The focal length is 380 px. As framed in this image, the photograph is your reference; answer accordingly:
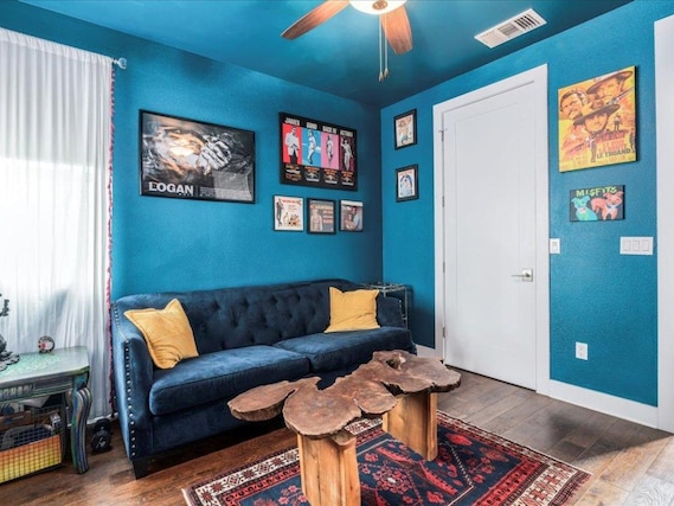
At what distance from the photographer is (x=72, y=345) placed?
2.47 meters

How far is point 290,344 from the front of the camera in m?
2.85

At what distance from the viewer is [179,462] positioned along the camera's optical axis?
2.12 m

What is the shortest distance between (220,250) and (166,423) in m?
1.49

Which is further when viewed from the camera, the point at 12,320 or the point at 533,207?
the point at 533,207

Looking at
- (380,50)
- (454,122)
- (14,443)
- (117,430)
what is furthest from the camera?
(454,122)

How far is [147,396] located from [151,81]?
2.25 meters

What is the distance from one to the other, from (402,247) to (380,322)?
110 cm

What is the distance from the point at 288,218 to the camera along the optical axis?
3.59 metres

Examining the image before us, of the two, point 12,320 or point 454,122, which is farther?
point 454,122

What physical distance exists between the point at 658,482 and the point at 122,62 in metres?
4.01

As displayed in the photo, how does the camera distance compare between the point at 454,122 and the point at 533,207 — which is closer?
the point at 533,207

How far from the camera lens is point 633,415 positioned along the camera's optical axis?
2522mm

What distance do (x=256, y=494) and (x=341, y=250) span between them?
251 cm

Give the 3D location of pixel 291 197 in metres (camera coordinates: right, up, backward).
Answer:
(-0.43, 0.53, -3.62)

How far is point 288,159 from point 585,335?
2.81 m

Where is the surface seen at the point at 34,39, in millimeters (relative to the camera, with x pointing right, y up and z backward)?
(-1869, 1320, -2355)

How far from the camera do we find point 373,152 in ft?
14.0

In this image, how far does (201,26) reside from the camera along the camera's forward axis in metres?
2.65

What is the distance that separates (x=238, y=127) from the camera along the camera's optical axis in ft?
10.8

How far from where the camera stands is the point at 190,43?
2.88m

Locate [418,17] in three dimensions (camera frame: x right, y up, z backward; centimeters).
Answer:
(55, 159, -258)

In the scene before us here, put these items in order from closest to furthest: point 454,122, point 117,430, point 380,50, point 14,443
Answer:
point 14,443
point 117,430
point 380,50
point 454,122
